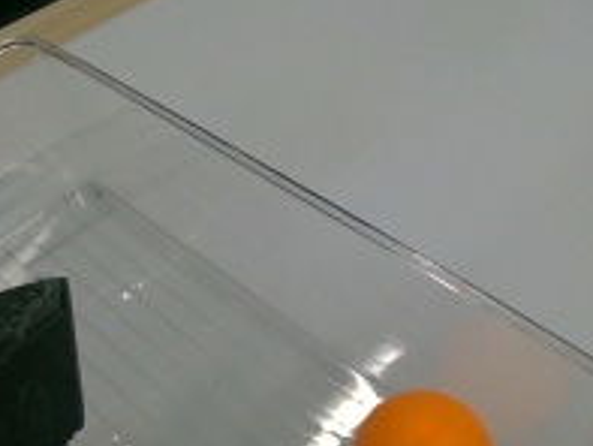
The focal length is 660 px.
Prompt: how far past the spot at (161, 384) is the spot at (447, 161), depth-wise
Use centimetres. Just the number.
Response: 6.9

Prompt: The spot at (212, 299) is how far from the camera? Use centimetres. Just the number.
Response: 26.8

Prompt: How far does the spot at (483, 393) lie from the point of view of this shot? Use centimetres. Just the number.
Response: 22.4

